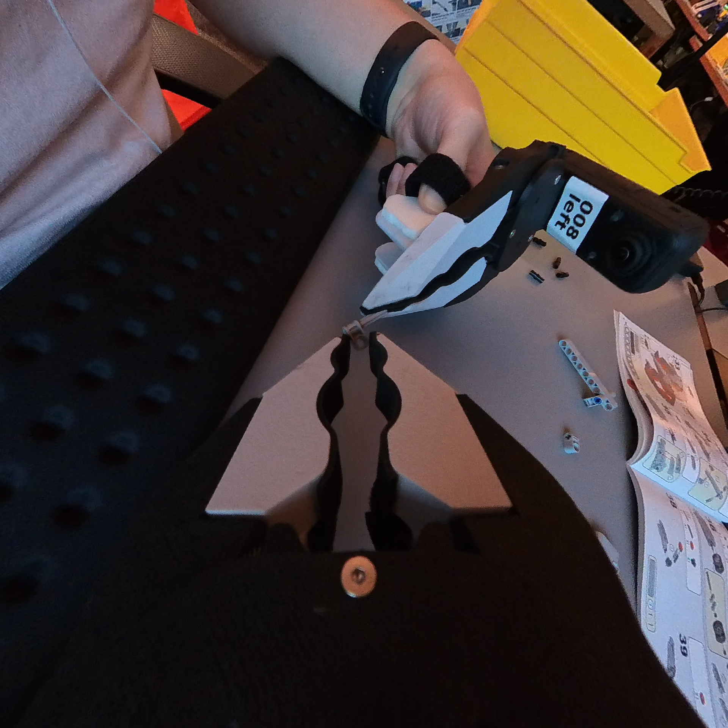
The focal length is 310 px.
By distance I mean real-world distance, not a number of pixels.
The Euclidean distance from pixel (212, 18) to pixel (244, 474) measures 357 millimetres.
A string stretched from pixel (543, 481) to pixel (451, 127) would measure 206 millimetres.
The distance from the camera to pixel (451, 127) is 185 millimetres.
